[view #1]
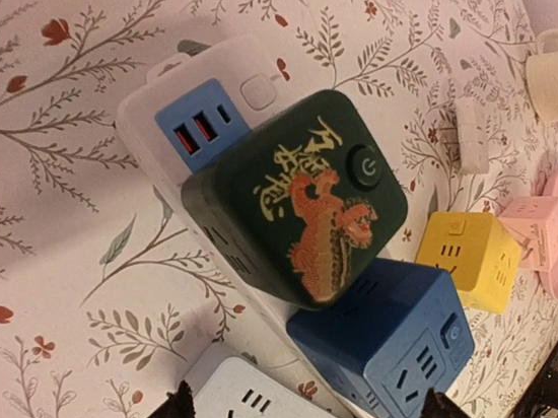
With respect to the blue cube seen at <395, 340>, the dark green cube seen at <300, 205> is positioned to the left in the frame.
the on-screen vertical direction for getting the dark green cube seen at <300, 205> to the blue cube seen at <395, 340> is down
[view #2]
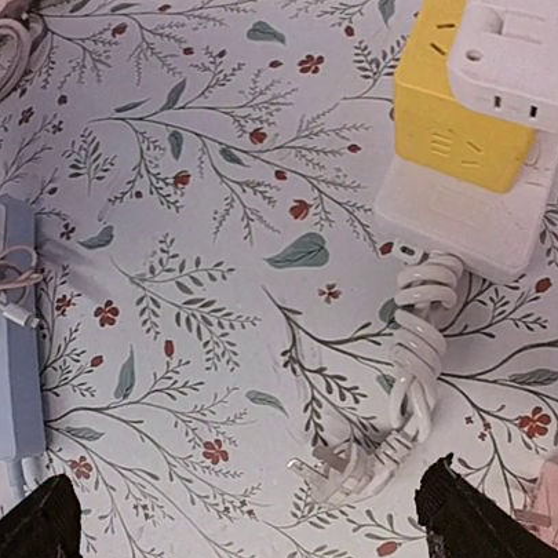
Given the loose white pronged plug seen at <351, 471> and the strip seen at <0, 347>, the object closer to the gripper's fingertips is the loose white pronged plug.
